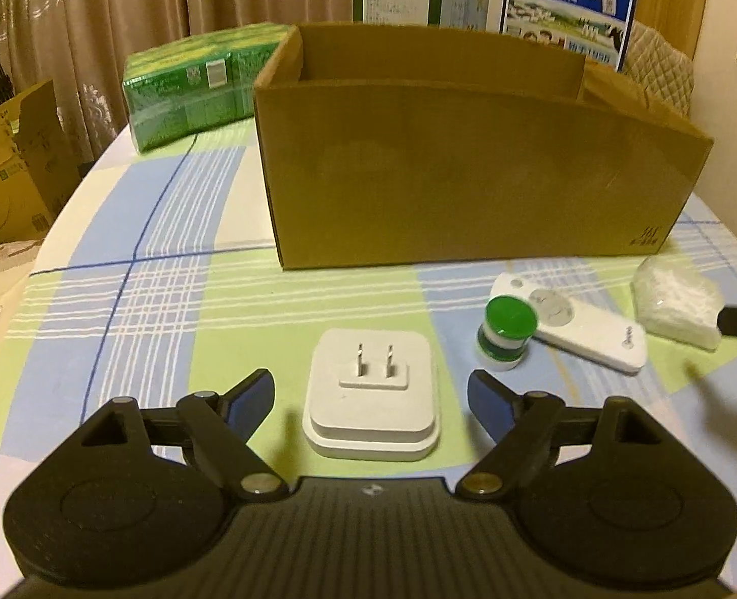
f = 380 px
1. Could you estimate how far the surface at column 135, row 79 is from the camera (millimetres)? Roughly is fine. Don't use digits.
Three hundred ten millimetres.
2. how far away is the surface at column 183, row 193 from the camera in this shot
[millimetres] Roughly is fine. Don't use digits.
Three hundred eighteen millimetres.
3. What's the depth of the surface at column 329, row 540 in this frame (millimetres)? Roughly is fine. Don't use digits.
Forty-nine millimetres.
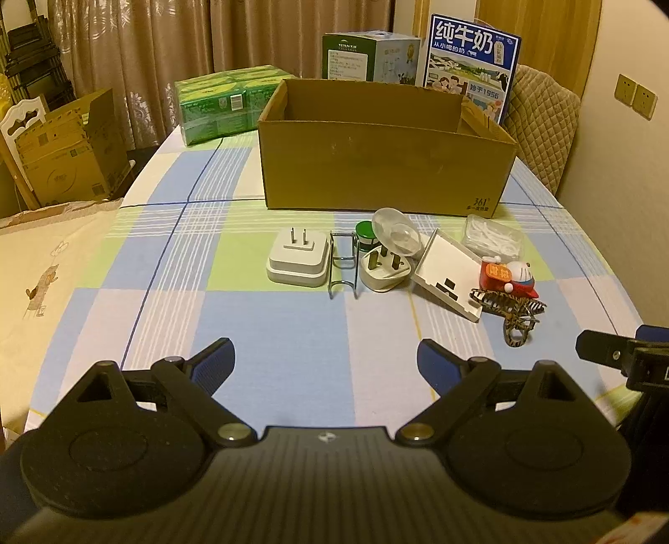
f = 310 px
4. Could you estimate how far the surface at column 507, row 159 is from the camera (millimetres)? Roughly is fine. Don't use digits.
Three hundred forty-six millimetres.
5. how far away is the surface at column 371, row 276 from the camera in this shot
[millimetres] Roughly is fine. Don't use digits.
Three hundred sixteen millimetres.
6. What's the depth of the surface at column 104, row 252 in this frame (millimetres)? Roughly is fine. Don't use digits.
Three hundred fifty millimetres.
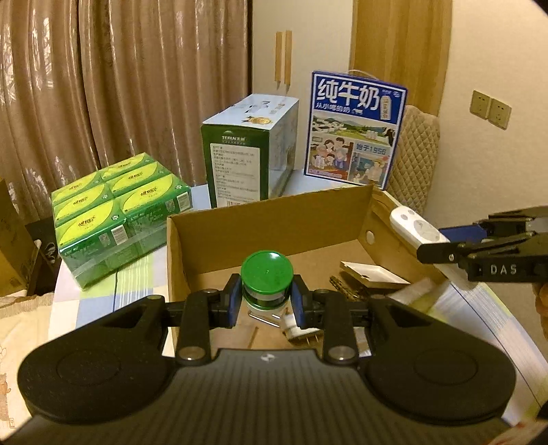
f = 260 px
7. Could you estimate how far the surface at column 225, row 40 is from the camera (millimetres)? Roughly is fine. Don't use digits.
One thousand one hundred four millimetres.
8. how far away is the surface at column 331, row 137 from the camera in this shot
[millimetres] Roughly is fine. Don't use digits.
Five hundred ninety-three millimetres.
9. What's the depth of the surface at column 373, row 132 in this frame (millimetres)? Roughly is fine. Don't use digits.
Five hundred forty-nine millimetres.
